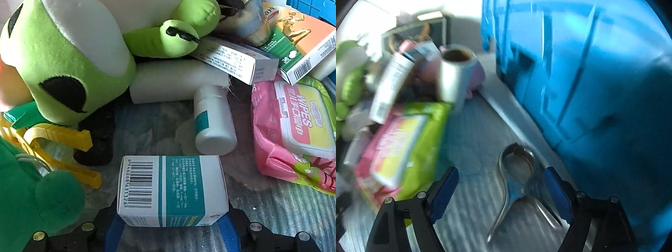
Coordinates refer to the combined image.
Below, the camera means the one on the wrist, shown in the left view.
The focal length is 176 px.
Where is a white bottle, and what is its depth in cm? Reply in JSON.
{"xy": [214, 123], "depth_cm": 13.2}
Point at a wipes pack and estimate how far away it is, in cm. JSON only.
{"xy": [303, 135], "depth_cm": 11.3}
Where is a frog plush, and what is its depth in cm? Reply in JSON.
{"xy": [70, 61], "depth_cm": 9.1}
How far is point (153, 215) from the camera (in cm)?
8.4
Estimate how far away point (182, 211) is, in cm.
8.6
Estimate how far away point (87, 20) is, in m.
0.085
